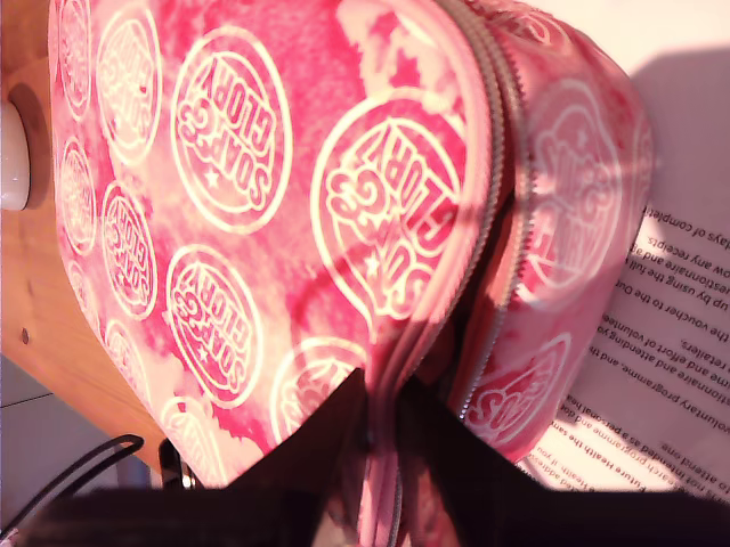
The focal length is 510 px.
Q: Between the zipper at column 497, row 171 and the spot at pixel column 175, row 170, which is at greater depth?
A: The spot at pixel column 175, row 170
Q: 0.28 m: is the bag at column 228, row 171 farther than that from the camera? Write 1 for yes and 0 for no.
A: 0
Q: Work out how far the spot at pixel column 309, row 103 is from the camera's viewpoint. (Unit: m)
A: About 0.132 m
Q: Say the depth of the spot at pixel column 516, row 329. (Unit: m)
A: About 0.122 m
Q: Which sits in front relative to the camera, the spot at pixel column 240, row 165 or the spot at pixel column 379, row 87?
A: The spot at pixel column 379, row 87
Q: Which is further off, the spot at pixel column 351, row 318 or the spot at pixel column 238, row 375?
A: The spot at pixel column 238, row 375
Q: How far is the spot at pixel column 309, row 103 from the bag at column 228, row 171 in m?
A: About 0.042 m
